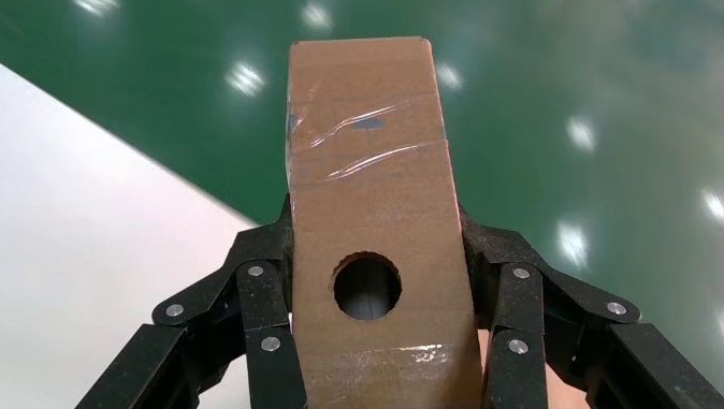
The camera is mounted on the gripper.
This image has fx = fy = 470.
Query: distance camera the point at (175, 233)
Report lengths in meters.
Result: 0.71 meters
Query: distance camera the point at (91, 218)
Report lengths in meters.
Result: 0.68 meters
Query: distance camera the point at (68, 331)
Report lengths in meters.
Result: 0.59 meters
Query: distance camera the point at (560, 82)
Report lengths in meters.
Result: 0.88 meters
